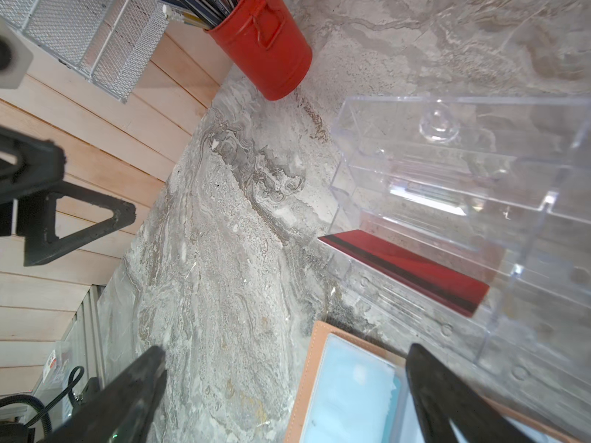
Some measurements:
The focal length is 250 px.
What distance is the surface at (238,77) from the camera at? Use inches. Approximately 17.7 in.
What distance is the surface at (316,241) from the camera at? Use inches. Approximately 9.8 in.
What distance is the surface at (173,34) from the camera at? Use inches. Approximately 17.2 in.
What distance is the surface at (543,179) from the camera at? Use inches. Approximately 6.5 in.
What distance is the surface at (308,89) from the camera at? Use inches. Approximately 12.8 in.
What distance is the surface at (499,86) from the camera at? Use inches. Approximately 7.7 in.
